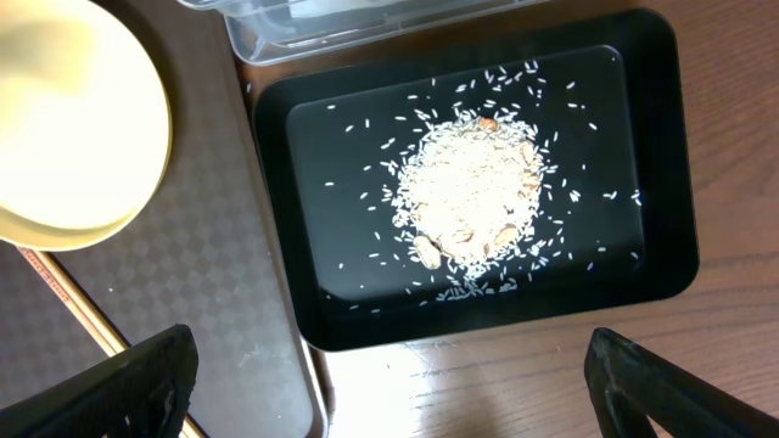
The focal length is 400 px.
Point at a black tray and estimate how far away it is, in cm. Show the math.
Position in the image: (610, 52)
Edge pixels: (278, 227), (685, 146)
Size in the image = √((685 − 278)² + (227 − 146)²) = 415 px
Real size ≈ 27.8 cm
Distance from the camera = focal length × real size / size in the image = 400 × 27.8 / 415 = 26.8 cm
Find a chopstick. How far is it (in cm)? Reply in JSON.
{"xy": [41, 262], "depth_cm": 31.2}
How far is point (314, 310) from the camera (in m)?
0.300
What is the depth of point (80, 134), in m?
0.299
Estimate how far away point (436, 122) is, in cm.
28.9
